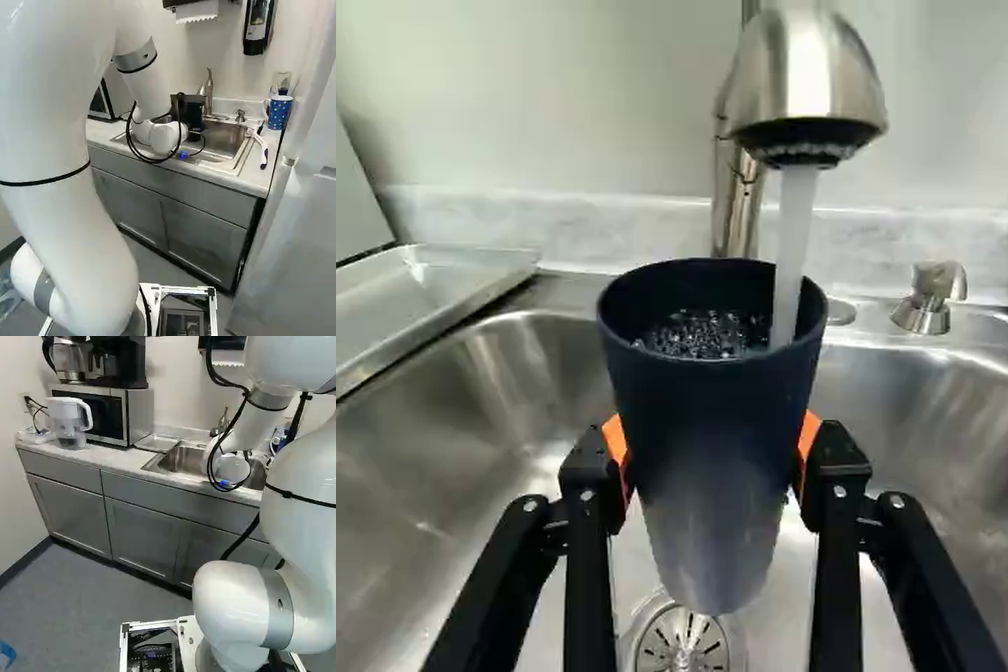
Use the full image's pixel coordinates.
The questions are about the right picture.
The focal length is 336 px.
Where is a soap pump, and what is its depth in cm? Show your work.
Location: (932, 296)
Endpoints: (916, 332), (948, 260)
Span in pixels = sqrt((948 - 916)^2 + (332 - 260)^2) = 79 px
Physical span: about 7.3 cm
Distance from the camera = focal length * physical span / span in pixels = 336 * 7.3 / 79 = 31.0 cm
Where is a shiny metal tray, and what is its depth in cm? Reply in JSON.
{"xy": [390, 350], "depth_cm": 26.5}
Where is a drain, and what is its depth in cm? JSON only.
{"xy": [683, 639], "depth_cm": 30.3}
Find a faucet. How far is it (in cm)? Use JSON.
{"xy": [810, 78], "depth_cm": 9.8}
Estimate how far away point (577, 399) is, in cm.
41.3
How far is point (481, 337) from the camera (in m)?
0.347
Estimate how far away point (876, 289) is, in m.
0.407
